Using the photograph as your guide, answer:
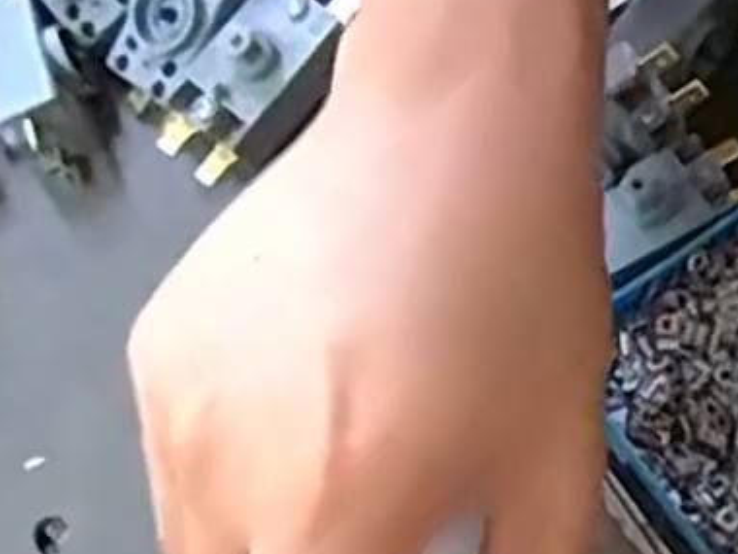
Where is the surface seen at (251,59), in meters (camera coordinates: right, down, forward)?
(-0.030, -0.058, 0.334)

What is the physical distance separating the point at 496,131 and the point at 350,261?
36mm

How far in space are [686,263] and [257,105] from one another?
124 mm

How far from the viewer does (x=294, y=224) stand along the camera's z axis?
21.0 cm

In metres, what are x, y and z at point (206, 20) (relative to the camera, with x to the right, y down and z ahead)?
(-0.043, -0.071, 0.347)

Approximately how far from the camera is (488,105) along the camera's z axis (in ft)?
0.70

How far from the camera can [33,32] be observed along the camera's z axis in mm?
367

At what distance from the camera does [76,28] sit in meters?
0.38

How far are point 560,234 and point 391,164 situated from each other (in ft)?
0.11

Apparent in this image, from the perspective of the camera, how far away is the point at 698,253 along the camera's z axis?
314 mm

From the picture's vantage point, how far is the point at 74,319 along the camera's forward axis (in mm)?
355

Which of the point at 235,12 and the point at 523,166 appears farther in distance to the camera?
the point at 235,12

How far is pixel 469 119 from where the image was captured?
21.4cm

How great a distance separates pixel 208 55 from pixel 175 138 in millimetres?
26

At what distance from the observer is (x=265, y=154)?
349 mm

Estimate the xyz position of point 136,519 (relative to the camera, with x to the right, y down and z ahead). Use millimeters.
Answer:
(-57, 61, 327)

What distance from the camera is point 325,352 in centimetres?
19.6

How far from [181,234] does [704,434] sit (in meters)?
0.15

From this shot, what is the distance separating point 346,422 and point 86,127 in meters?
0.21
